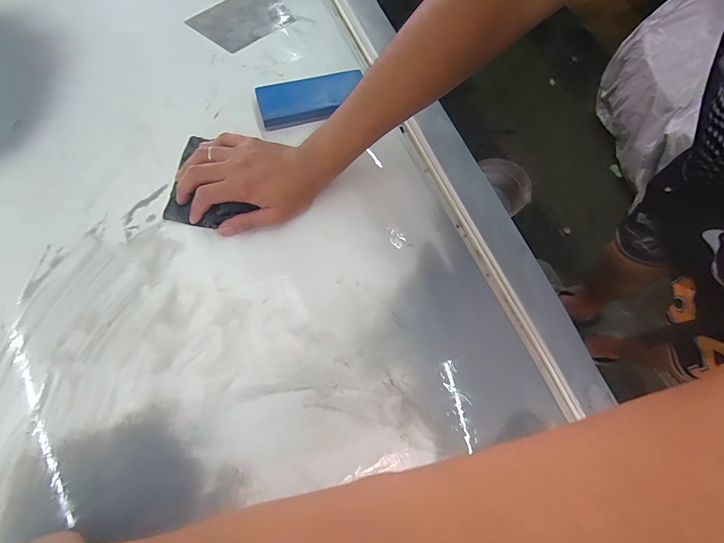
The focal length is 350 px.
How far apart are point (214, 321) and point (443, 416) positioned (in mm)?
274

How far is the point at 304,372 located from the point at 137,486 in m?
0.194

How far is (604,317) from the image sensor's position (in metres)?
1.134

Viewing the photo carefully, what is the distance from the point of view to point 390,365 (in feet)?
1.281

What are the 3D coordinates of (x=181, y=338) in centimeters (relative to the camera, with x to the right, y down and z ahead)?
(-19.6, 7.3, 38.0)

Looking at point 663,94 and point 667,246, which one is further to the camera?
point 663,94

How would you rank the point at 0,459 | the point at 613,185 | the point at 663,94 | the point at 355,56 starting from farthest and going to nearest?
the point at 613,185, the point at 663,94, the point at 355,56, the point at 0,459

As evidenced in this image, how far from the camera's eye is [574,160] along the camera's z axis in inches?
75.81

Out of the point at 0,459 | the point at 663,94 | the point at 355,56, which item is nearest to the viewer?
the point at 0,459

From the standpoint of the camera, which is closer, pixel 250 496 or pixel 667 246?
pixel 250 496

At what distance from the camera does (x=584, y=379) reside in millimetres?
444

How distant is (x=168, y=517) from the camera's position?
0.344 meters

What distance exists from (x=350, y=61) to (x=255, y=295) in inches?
15.02

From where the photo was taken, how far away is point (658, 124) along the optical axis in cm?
152.1

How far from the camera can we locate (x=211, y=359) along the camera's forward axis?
375mm

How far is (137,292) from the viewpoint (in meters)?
0.392

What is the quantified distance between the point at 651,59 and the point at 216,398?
2059mm

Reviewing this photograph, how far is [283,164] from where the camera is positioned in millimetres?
392

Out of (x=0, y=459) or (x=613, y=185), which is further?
(x=613, y=185)

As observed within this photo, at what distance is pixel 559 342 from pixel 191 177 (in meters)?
0.471

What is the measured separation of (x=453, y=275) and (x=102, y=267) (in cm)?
41.0

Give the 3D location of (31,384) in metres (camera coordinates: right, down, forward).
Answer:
(-0.340, 0.117, 0.358)

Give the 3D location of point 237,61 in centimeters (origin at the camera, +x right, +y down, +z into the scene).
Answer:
(-17.1, -29.0, 48.1)
